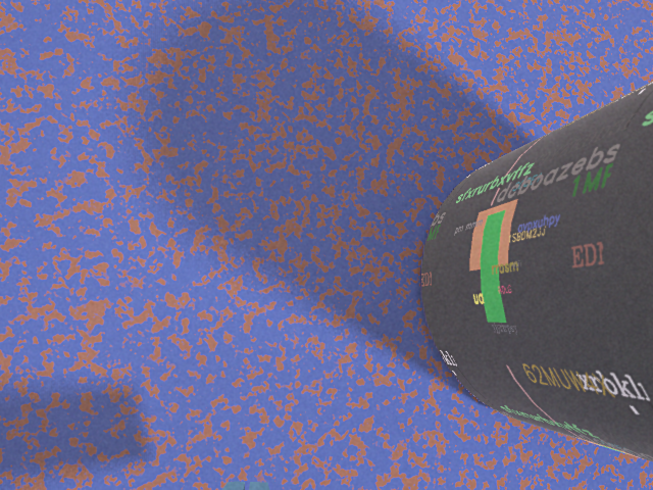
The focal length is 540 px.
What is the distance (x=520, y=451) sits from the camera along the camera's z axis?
0.148 metres

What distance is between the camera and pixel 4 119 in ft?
0.409

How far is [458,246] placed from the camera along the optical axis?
12.5cm

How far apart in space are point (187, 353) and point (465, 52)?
115mm

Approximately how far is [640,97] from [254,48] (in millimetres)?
92

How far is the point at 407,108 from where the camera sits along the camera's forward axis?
153 mm

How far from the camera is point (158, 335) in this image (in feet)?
0.419

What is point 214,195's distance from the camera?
0.135m

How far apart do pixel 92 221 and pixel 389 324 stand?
7.9cm

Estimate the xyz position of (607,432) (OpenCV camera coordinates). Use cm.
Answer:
(5.0, 3.3, 9.8)

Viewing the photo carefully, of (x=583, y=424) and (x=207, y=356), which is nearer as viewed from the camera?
(x=583, y=424)

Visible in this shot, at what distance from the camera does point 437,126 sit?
15.4 cm

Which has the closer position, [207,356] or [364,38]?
[207,356]

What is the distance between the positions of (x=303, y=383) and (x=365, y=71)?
86 mm

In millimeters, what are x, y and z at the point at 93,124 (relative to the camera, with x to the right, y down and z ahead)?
(-57, -29, 130)

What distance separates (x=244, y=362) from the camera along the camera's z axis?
0.433ft

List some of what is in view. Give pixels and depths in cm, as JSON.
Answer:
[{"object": "can", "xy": [605, 275], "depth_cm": 8.1}]
